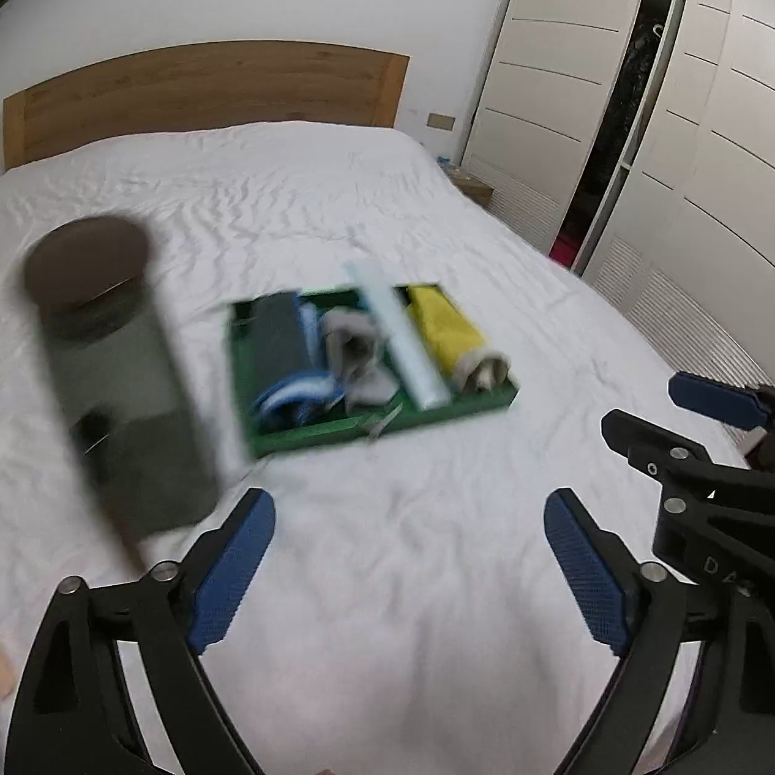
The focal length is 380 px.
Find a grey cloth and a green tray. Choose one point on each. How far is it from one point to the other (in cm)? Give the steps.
Grey cloth: at (354, 340), depth: about 36.6 cm
Green tray: at (336, 425), depth: about 34.8 cm
Gap in the image plane: about 8.3 cm
Depth gap = 36.6 - 34.8 = 1.8 cm
Distance = sqrt(gap in the image plane^2 + depth gap^2) = sqrt(8.3^2 + 1.8^2) = 8.5 cm
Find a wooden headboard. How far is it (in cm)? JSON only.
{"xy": [350, 79], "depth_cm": 118.6}
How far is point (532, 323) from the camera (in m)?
0.57
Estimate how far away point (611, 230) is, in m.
1.25
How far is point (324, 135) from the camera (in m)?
1.02
